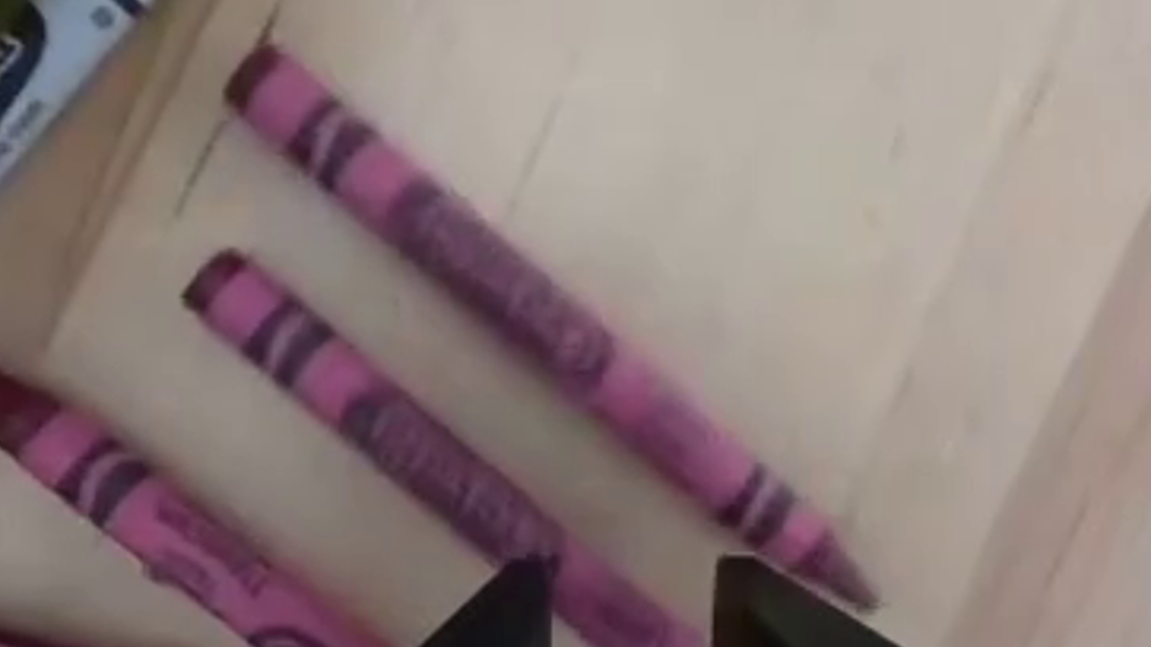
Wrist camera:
From the magenta crayon near (195, 553) to the pink crayon near (331, 141) it is 1.9 inches.
The camera is separated from the magenta crayon near (195, 553) by 4.3 inches.
In this image, the depth of the pink crayon near (331, 141) is roughly 4.5 inches.
